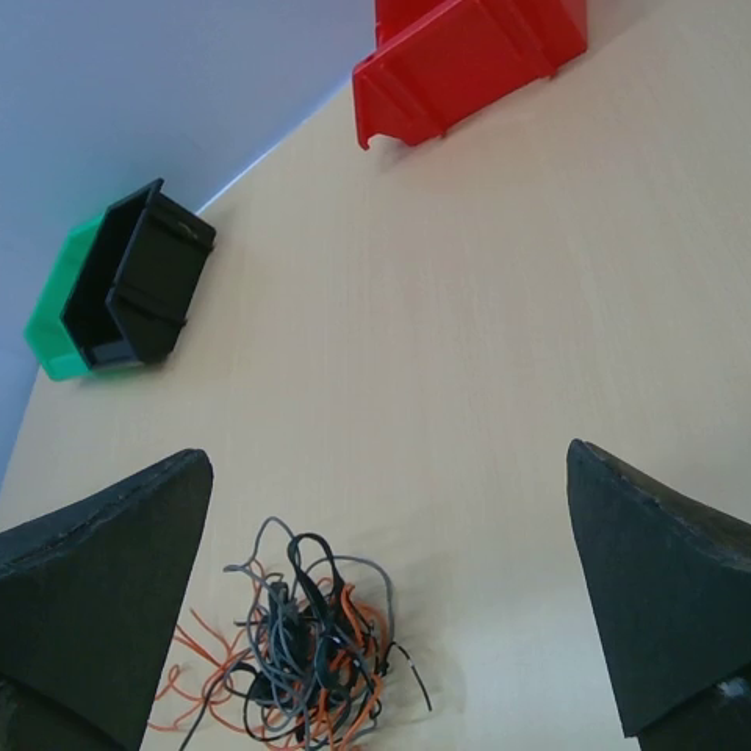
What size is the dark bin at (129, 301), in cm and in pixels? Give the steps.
Actual span ≈ 17.6 cm
Edge pixels: (101, 367), (173, 202)
Span in the image = √((173 - 101)² + (367 - 202)²) = 180 px
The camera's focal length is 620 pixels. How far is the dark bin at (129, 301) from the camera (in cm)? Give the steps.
Depth = focal length · actual span / span in the image = 620 · 17.6 / 180 = 60.6 cm
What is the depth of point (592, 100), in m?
0.363
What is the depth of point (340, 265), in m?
0.475
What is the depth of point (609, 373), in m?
0.285
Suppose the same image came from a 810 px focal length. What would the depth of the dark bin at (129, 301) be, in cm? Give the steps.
Depth = focal length · actual span / span in the image = 810 · 17.6 / 180 = 79.2 cm
